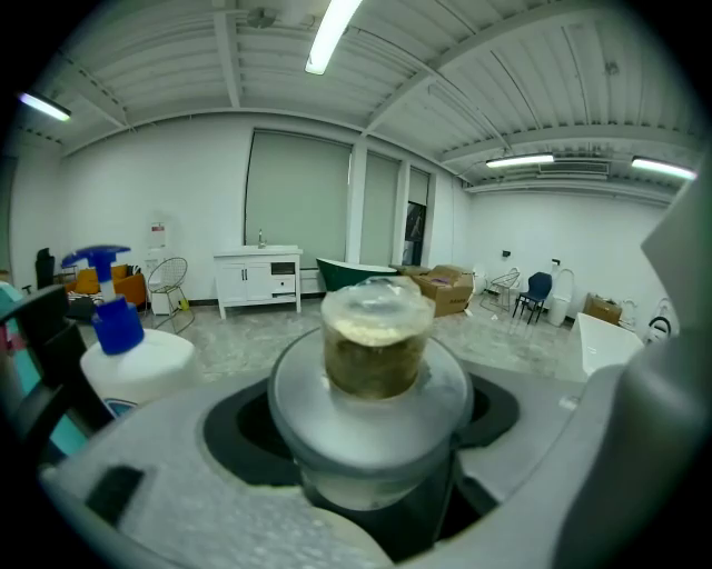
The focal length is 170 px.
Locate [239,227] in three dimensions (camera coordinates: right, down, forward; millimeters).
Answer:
(-1608, -744, 1913)

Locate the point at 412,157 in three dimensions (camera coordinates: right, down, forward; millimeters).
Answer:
(1010, -2430, 2727)

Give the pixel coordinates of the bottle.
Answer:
(139, 371)

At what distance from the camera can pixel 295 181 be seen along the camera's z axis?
2.177m

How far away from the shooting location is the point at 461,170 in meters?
3.028

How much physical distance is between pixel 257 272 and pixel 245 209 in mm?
1053

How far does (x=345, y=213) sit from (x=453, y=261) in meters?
2.877

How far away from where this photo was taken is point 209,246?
1765mm

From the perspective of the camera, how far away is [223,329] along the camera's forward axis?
1.424 m

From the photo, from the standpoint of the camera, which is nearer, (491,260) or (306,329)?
(306,329)

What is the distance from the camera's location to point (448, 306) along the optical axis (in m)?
2.218

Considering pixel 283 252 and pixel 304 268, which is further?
pixel 304 268

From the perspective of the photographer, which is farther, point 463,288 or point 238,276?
point 463,288

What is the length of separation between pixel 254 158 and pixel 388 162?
7.468 feet

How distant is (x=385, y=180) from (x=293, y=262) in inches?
88.90

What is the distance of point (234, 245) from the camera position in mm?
1926

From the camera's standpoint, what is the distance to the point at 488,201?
10.675 feet

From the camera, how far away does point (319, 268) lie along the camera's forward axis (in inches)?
84.15
